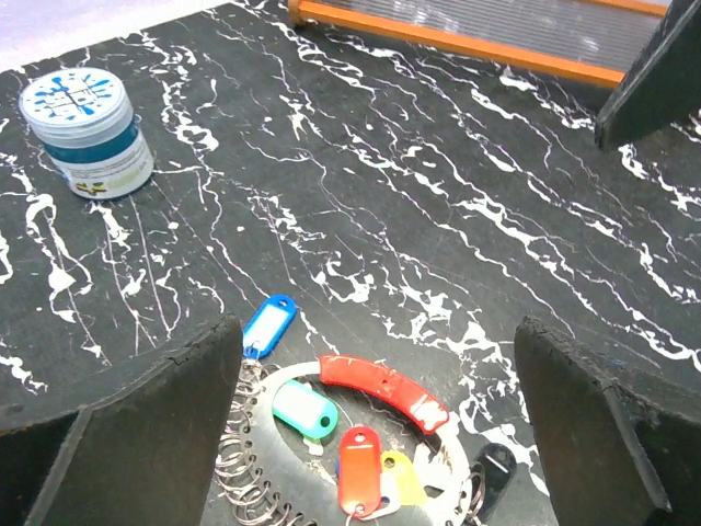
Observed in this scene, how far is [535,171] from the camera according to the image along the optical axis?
15.85 inches

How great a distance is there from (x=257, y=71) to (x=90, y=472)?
0.454m

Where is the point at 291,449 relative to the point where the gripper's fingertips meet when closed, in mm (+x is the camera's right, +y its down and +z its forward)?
(-41, 86, 119)

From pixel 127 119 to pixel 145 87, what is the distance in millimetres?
131

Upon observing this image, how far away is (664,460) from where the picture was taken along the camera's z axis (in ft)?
0.217

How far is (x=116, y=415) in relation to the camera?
3.20 inches

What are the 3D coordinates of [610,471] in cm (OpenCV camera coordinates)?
(4.8, 3.8, 8.2)

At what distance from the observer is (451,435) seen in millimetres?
260

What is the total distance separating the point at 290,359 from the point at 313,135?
0.210m

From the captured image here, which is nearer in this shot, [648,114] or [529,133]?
[648,114]

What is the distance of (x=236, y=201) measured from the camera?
37.2 cm

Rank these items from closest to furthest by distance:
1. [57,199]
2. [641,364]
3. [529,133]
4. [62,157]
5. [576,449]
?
[576,449] → [641,364] → [62,157] → [57,199] → [529,133]

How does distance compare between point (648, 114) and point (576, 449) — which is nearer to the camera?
point (576, 449)

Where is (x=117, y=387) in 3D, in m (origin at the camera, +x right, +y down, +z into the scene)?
(-0.042, 0.023, 0.089)

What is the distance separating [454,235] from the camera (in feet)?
1.180

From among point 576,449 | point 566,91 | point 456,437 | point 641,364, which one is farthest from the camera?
point 566,91

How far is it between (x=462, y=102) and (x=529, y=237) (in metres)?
0.167

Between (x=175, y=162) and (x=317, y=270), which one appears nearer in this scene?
(x=317, y=270)

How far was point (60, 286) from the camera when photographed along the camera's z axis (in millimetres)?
325

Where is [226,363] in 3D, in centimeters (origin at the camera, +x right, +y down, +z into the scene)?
(-3.5, 2.8, 13.6)

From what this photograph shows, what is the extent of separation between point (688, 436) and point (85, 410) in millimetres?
89

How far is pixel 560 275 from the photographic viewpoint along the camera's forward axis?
34.0 centimetres

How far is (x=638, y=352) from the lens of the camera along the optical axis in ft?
1.003

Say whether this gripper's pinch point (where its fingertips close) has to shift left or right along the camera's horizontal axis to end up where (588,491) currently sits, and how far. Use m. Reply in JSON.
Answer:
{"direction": "right", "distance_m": 0.040}

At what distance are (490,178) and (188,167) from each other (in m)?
0.249

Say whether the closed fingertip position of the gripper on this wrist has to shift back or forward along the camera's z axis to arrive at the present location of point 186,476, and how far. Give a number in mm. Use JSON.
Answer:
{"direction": "back", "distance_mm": 40}

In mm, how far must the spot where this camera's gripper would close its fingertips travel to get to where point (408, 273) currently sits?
192
